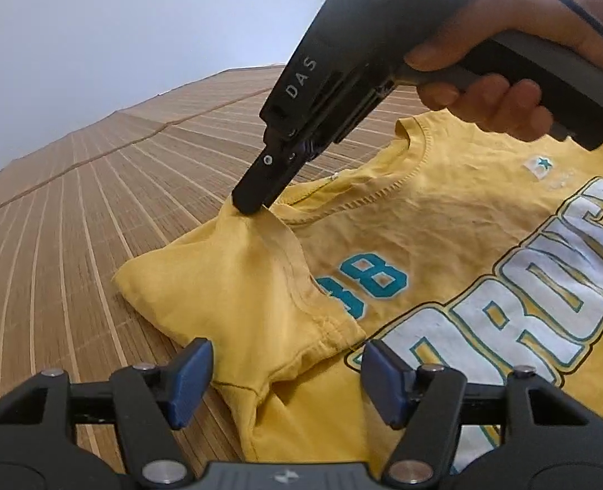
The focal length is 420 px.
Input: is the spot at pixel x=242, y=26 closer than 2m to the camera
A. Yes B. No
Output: A
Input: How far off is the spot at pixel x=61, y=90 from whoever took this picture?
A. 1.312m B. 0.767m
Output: A
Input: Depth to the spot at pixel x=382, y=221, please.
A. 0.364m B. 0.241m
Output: B
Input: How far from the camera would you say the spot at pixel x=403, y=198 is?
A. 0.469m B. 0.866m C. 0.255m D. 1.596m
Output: C
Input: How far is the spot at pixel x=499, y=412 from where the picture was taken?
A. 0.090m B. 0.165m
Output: A
